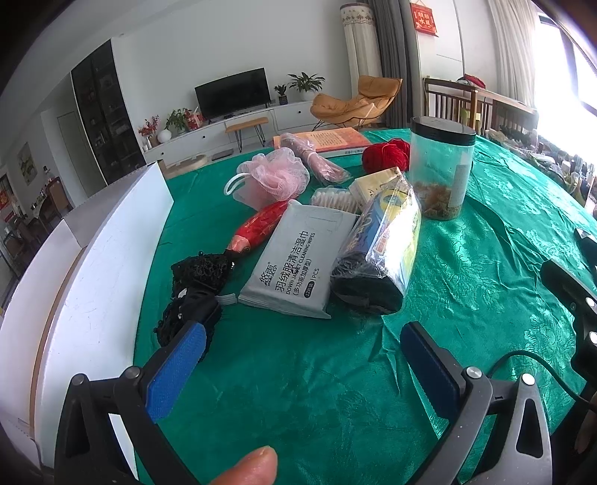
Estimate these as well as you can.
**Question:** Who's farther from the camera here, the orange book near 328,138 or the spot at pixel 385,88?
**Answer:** the spot at pixel 385,88

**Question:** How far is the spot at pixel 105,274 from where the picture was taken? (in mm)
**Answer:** 170mm

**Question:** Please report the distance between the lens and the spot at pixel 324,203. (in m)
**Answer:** 0.276m

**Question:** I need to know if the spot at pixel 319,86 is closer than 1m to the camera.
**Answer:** no

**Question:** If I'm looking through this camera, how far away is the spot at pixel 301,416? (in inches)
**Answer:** 5.2in

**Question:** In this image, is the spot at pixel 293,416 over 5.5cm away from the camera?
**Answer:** yes

